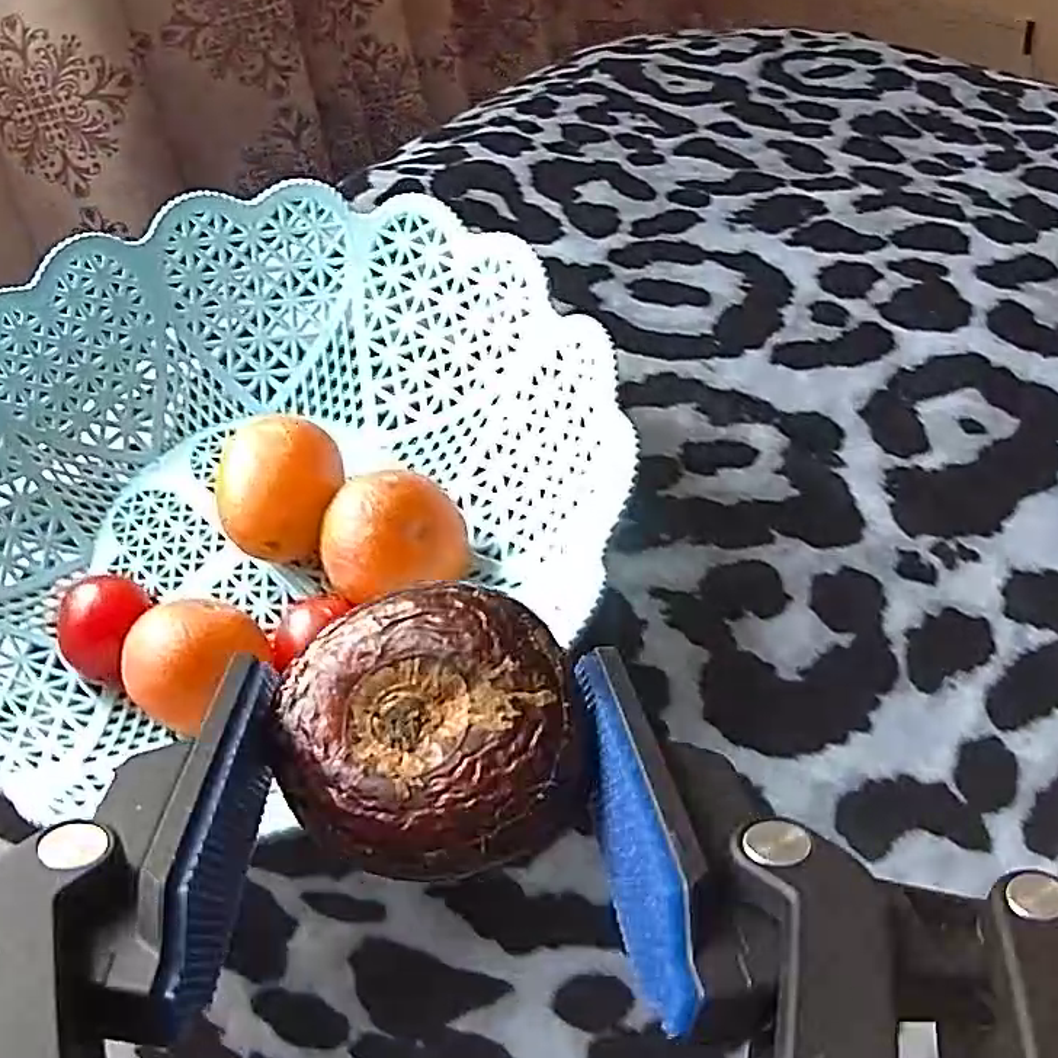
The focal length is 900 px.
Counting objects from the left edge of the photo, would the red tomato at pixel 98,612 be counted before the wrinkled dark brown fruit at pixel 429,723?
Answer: yes
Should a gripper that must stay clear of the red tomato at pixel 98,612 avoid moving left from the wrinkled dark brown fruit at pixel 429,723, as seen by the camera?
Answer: yes
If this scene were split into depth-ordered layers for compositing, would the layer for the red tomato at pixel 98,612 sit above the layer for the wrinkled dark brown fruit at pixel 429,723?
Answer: no
